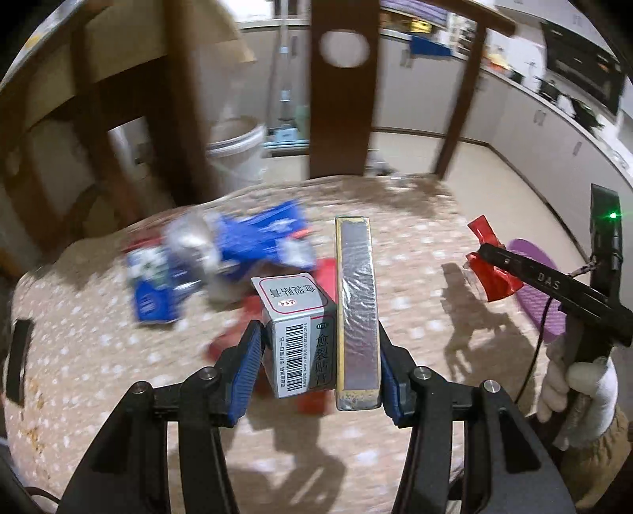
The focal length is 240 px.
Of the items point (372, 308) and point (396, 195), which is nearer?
point (372, 308)

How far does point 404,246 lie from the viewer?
30.1 centimetres

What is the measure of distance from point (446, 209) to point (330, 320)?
31.8cm

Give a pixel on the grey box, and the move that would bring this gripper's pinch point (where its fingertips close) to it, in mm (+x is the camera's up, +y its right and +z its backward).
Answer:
[299, 340], offset (0, -7, 23)

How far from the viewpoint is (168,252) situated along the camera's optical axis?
0.212 m

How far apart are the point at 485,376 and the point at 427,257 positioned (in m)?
0.165

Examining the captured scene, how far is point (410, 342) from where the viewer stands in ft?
0.727

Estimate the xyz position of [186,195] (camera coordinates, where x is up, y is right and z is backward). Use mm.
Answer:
(93, -175, -290)

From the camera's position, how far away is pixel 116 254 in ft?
0.862

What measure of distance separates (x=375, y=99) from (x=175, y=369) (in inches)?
14.52

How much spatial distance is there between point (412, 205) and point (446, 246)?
0.280 feet

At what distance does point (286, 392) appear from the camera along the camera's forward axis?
0.351 feet

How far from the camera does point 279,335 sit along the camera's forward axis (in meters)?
0.104

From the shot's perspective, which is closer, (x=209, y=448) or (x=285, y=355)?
(x=209, y=448)

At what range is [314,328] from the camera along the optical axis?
0.358 ft

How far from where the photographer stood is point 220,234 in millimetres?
197

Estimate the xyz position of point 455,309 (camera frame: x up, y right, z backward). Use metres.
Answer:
(-0.053, 0.160, -0.243)

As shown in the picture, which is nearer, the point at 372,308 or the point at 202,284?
the point at 372,308
